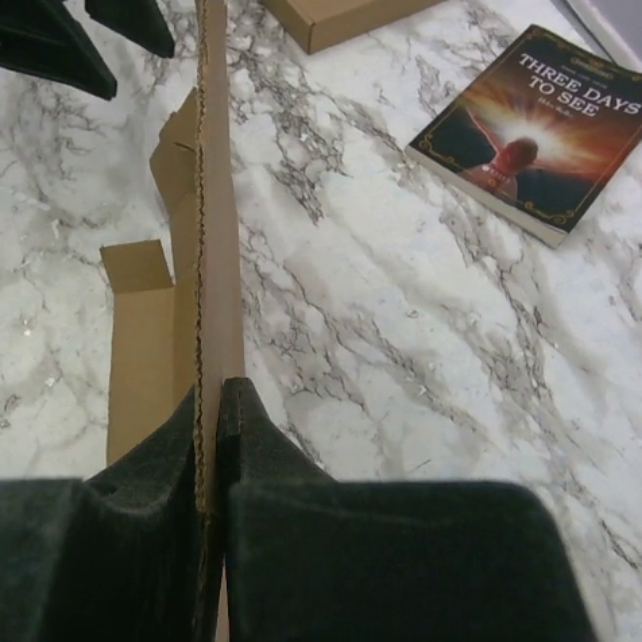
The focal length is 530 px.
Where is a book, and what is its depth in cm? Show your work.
Position in the image: (545, 126)
Edge pixels: (483, 73), (613, 173)
Size in the image = sqrt((613 - 483)^2 + (173 - 73)^2) = 164 px
Physical size: about 14.6 cm
Distance = focal length * physical size / size in the image = 530 * 14.6 / 164 = 47.2 cm
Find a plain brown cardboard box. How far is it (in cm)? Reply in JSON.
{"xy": [320, 22], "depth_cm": 47.9}
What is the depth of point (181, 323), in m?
0.38
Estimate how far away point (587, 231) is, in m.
0.42
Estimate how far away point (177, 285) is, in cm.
39.7
